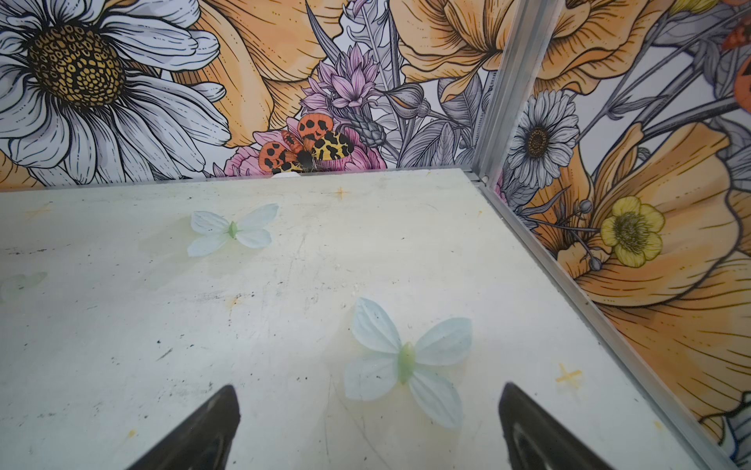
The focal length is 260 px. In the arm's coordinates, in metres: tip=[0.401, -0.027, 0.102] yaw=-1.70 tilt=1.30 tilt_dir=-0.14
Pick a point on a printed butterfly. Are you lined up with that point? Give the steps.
Printed butterfly: pixel (394, 363)
Going straight down, the gripper lands at: (363, 464)
Offset right in the image ≈ 0.025 m
Offset up in the image ≈ 0.060 m
Image right, in the arm's axes = (cos(yaw), sin(yaw)) = (cos(-1.70), sin(-1.70)) = (-0.129, -0.992)
Image up, in the arm's axes = (-sin(yaw), cos(yaw)) = (0.992, -0.129)
Move = offset right × image right + offset up × image up = 0.025 × (-0.129, -0.992) + 0.060 × (0.992, -0.129) = (0.056, -0.033) m
Goal = tip + move = (0.401, -0.027) + (0.056, -0.033) = (0.457, -0.060) m
Length of the move = √(0.056² + (-0.033)²) = 0.065 m
Lined up (within 0.02 m)? 0.065 ≥ 0.02, so no
